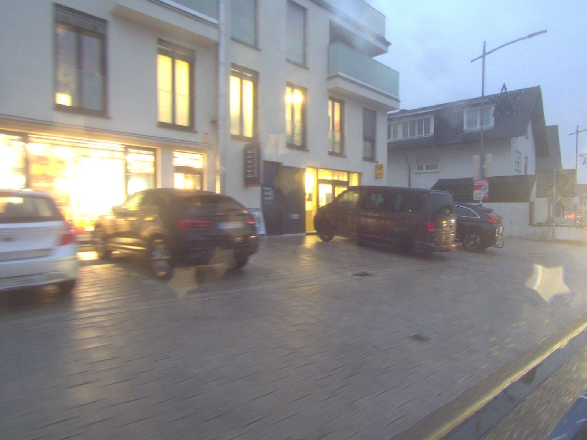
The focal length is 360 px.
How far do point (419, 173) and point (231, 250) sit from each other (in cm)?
2510

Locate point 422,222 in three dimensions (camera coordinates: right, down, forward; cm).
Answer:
(357, 5, 1000)

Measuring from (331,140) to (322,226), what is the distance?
495 cm

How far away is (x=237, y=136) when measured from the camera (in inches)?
498

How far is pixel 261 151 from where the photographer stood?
1197 cm

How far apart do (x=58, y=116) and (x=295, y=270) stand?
22.1 ft

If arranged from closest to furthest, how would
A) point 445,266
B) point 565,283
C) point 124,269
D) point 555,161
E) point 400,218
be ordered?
point 124,269
point 565,283
point 445,266
point 400,218
point 555,161

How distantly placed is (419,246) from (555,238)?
1502 cm

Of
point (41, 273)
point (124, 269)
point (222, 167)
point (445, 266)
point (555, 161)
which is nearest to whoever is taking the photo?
point (41, 273)

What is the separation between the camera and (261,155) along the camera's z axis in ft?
39.3

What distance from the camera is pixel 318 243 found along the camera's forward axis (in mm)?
11428

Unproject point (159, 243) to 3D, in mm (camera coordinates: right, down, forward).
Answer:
(-2332, 398, 6376)

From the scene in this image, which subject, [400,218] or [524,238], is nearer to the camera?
[400,218]

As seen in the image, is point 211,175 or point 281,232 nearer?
point 211,175

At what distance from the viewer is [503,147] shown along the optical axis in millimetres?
24470

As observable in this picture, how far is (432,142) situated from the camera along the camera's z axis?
2658cm

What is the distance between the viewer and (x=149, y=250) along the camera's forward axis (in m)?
6.51

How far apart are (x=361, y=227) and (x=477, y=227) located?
4.52 metres

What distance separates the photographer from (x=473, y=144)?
84.5 ft

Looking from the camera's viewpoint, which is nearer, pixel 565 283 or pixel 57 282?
pixel 57 282

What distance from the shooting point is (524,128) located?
76.3 ft

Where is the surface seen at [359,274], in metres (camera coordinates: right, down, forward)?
(1.41, 1.10, 7.73)

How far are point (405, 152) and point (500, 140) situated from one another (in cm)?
692
